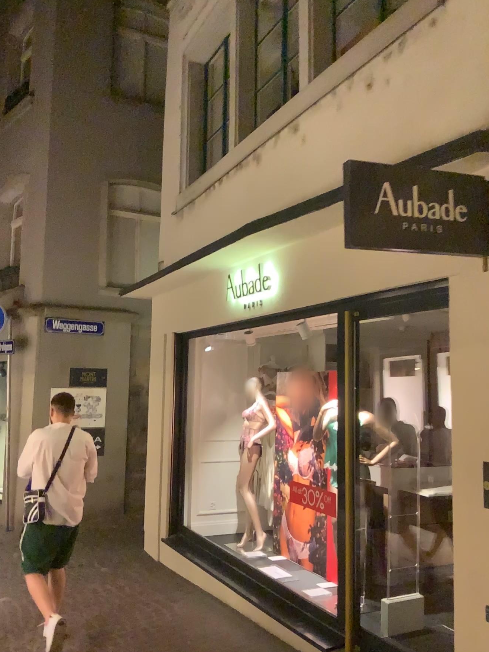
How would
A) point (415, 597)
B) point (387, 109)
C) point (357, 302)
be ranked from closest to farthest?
point (387, 109) < point (357, 302) < point (415, 597)

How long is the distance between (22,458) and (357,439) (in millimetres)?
2357

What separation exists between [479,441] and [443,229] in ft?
3.24

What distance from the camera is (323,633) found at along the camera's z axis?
3838mm

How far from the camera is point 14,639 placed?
4118 mm

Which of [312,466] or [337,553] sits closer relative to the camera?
[337,553]

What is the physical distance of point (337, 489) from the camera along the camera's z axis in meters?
3.91

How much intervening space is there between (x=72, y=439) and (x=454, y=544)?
8.99 feet

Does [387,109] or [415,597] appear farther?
[415,597]

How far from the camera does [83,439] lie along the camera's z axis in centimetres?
443

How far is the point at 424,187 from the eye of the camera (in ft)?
8.75

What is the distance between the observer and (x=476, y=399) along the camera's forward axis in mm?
2779

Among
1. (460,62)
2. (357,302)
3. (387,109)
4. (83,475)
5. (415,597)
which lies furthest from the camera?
(83,475)

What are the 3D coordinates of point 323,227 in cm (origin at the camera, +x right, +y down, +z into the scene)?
(51, -63, 380)

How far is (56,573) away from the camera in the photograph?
4.22 meters

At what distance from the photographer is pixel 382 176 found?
2.57 meters

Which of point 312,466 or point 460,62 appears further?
point 312,466

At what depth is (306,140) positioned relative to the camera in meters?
4.27

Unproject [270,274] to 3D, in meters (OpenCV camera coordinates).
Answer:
(0.20, -0.40, 4.64)

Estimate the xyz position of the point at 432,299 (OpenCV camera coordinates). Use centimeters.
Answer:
(106, -15, 335)

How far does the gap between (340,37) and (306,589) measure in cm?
389

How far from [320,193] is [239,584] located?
319cm

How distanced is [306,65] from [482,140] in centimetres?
208
